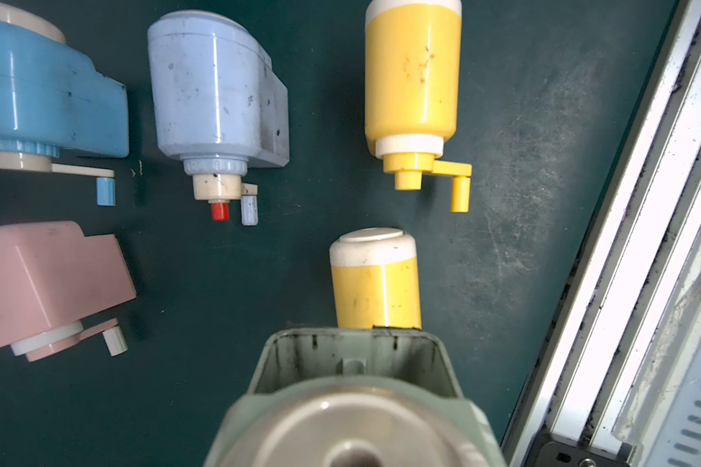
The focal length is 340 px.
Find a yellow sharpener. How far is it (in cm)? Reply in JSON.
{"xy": [376, 285], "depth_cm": 16.4}
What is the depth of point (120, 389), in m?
0.281
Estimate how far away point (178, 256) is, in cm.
26.2
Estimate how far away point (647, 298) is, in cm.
23.7
